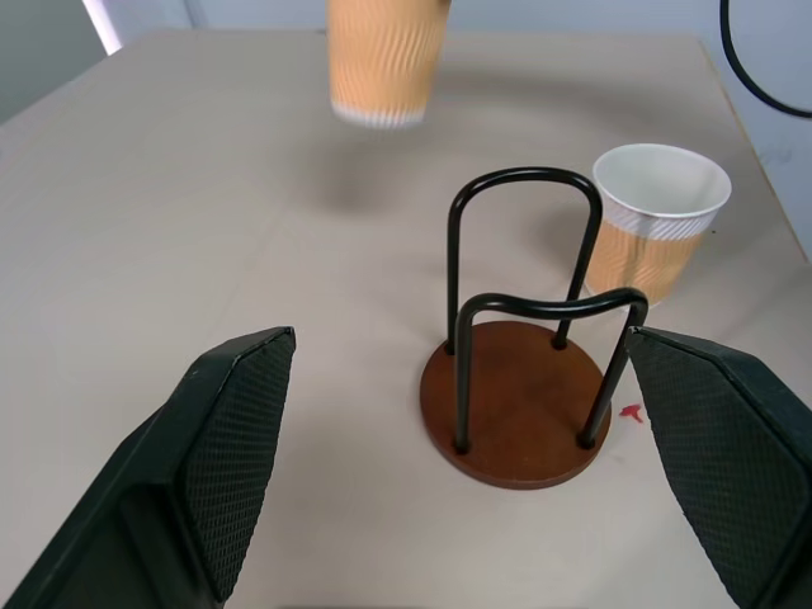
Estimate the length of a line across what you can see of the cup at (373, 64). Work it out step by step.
Real size ≈ 5.6 cm
Endpoints: (330, 64), (435, 64)
Apparent size = 435 - 330 = 105 px
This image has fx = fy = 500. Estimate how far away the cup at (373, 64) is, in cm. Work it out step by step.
Distance = focal length · real size / apparent size = 500 · 5.6 / 105 = 26.7 cm
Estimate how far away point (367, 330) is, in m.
0.32
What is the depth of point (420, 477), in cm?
25.6
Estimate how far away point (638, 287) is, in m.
0.29
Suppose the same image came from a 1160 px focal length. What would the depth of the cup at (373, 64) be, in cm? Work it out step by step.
Distance = focal length · real size / apparent size = 1160 · 5.6 / 105 = 61.9 cm
